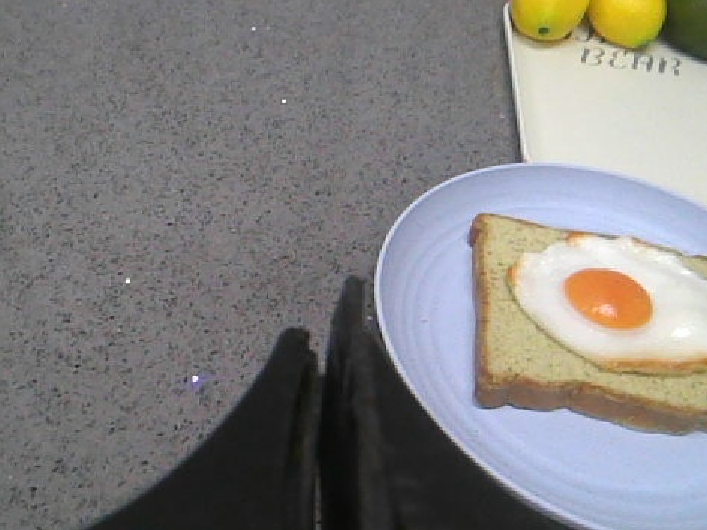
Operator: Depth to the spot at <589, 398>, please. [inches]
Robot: 13.2 in.
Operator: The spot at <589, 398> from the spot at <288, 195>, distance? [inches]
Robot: 8.0 in.
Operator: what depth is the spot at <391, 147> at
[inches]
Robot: 18.9 in.
